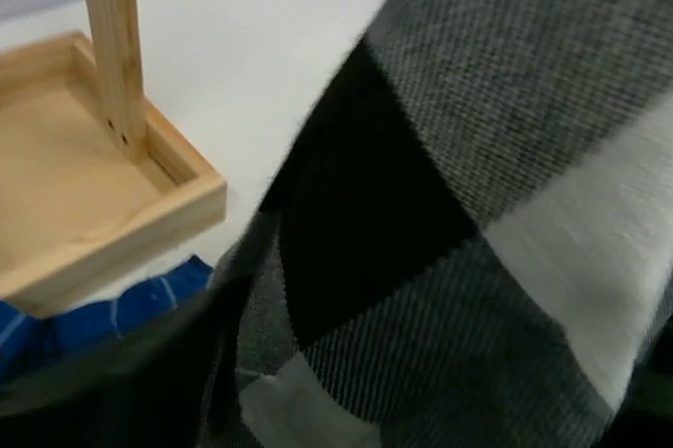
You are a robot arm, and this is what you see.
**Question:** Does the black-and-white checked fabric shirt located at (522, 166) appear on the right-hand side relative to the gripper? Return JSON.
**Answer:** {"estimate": true}

